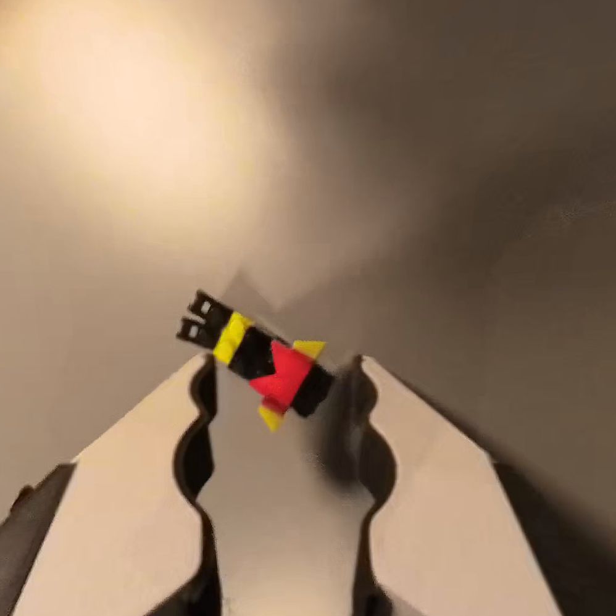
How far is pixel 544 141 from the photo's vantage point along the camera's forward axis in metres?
0.148

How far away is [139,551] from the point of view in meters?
0.069

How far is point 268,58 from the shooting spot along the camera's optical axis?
0.621ft

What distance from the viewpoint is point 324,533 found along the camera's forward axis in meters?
0.148

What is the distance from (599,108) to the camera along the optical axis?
0.144 m

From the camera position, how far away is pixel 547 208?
144 millimetres

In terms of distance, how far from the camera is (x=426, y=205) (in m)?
0.158

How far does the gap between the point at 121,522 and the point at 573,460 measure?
114 mm

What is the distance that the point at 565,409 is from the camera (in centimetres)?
13.1

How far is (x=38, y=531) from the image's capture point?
71 mm

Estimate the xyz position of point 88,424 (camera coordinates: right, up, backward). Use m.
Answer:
(-0.090, -0.050, -0.195)

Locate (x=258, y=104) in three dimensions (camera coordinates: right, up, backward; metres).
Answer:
(-0.018, 0.064, -0.188)

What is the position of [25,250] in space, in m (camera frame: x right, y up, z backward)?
(-0.125, 0.021, -0.225)
